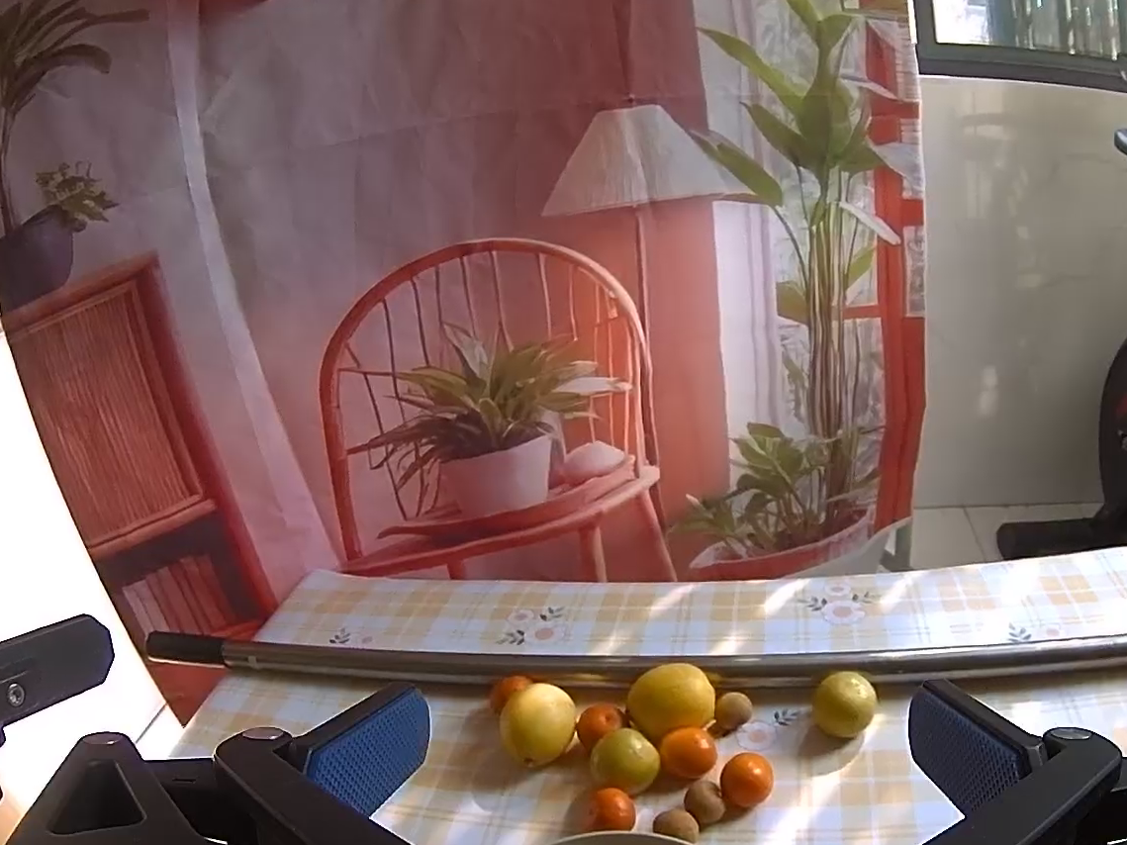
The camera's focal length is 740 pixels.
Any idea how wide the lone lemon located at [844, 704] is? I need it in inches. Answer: Roughly 1.8 in.
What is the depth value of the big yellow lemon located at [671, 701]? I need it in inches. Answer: Roughly 20.0 in.
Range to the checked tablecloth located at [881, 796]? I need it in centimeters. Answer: Roughly 46.0 cm.
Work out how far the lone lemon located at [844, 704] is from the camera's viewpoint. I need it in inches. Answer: Roughly 19.5 in.
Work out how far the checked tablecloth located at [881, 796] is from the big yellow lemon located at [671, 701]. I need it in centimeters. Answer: Roughly 16.1 cm.
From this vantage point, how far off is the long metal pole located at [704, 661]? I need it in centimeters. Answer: Roughly 56.3 cm.
